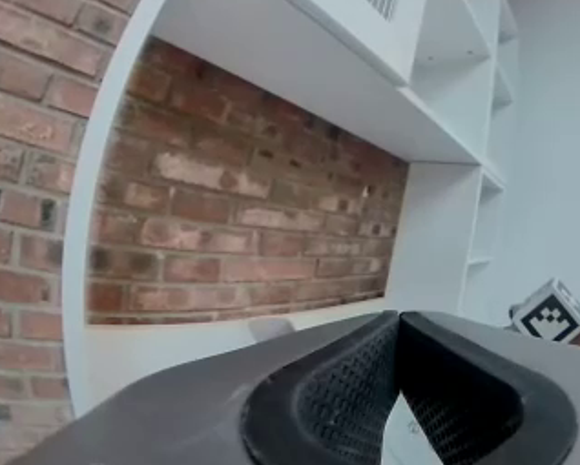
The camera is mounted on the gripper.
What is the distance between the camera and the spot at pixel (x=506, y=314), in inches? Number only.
29.8
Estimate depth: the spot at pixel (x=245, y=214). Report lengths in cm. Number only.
59.0
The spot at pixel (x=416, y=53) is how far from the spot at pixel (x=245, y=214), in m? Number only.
0.652
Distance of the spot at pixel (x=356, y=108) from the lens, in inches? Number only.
17.6
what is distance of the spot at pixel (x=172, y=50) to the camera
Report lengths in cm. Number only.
42.6
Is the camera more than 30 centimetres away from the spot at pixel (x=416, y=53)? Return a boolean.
True
